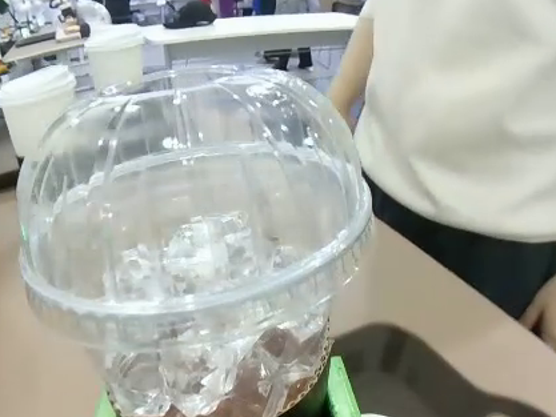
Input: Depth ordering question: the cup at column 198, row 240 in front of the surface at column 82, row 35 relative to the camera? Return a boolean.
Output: True
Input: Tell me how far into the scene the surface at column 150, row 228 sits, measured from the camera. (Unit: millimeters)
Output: 85mm or so.
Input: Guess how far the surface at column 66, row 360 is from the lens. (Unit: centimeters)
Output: The surface at column 66, row 360 sits about 32.8cm away.
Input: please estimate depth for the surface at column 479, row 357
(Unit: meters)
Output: Roughly 0.321m from the viewpoint.
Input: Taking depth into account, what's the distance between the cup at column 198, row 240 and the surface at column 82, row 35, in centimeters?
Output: Around 247.8cm.
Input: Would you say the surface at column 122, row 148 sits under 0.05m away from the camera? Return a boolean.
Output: False
